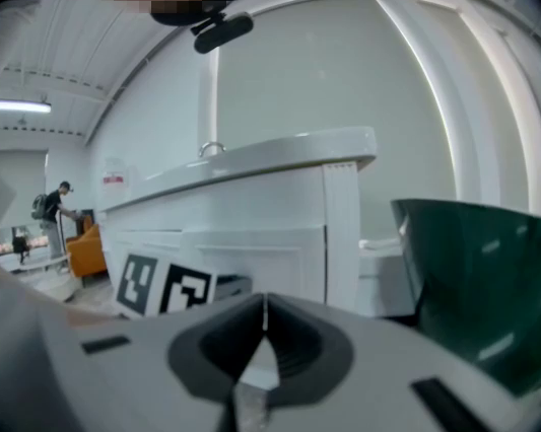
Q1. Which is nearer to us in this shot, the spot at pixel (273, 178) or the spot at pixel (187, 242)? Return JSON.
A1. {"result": "spot at pixel (273, 178)"}

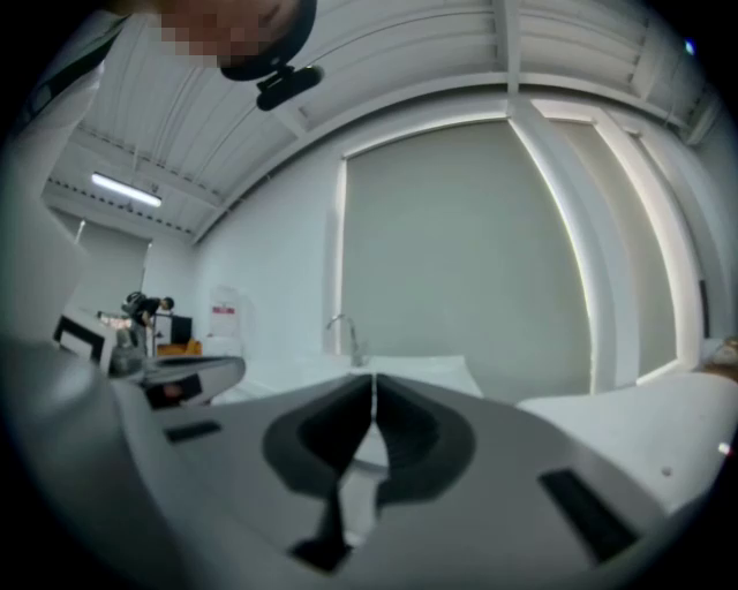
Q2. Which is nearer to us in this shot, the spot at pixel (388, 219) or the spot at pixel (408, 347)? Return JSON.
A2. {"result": "spot at pixel (408, 347)"}

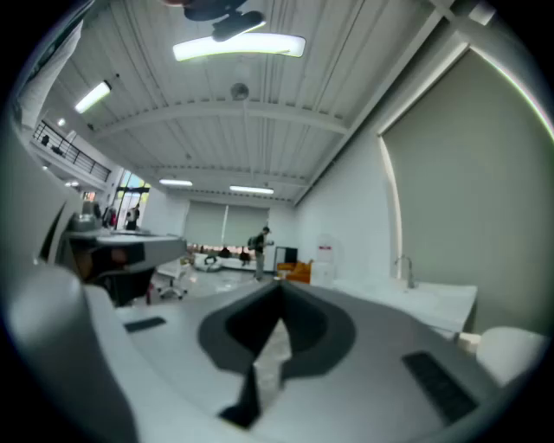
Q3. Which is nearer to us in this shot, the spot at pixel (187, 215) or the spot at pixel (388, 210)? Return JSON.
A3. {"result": "spot at pixel (388, 210)"}

